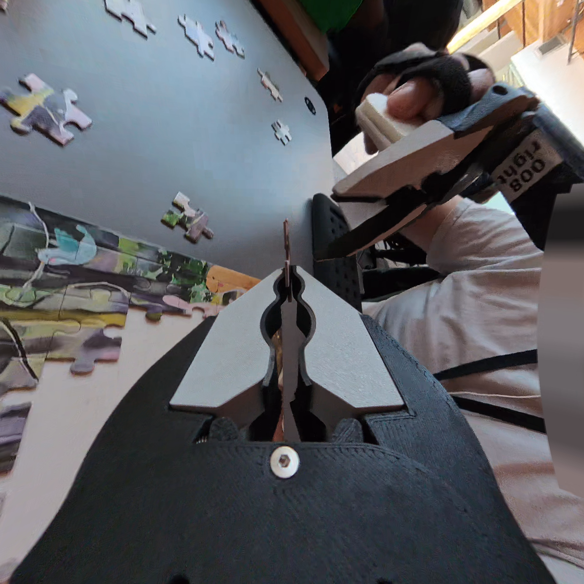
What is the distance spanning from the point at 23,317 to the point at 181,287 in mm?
83

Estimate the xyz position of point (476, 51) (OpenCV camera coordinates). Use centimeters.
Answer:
(353.1, -460.4, 469.7)

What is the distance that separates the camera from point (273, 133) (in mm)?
345

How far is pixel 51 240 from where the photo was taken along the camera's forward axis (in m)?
0.138

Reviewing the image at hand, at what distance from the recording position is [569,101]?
3.876 m

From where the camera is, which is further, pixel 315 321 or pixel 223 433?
pixel 315 321

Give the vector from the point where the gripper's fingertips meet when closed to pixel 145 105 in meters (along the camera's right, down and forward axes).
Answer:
(-0.121, -0.141, 0.052)

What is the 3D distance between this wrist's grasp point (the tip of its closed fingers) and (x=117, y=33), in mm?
250

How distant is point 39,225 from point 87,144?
0.068m

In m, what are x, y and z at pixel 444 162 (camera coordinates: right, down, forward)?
(0.085, -0.072, 0.137)

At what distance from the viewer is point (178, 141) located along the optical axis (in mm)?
219

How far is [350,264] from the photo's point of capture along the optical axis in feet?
1.234

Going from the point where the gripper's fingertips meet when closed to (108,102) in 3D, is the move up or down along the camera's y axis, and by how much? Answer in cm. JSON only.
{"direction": "up", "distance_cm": 12.6}

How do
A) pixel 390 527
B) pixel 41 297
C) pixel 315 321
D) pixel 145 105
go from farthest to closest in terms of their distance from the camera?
pixel 145 105 > pixel 41 297 > pixel 315 321 > pixel 390 527

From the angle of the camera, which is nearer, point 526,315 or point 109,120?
point 109,120

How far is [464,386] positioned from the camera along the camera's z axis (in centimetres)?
31.1

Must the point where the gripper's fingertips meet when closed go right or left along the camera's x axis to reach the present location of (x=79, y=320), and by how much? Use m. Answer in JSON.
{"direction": "left", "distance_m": 0.119}

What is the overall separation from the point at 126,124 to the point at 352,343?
9.16 inches

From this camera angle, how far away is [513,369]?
295mm

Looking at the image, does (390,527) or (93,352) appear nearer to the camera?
(390,527)

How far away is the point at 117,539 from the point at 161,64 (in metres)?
0.328

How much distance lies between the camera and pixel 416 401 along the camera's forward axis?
0.215 feet

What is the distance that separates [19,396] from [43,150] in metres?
0.138

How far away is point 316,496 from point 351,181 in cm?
11.9

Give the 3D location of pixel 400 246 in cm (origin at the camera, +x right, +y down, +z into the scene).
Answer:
(44.9, -18.8, 101.1)

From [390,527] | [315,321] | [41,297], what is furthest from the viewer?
[41,297]

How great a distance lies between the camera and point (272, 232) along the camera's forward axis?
288 millimetres
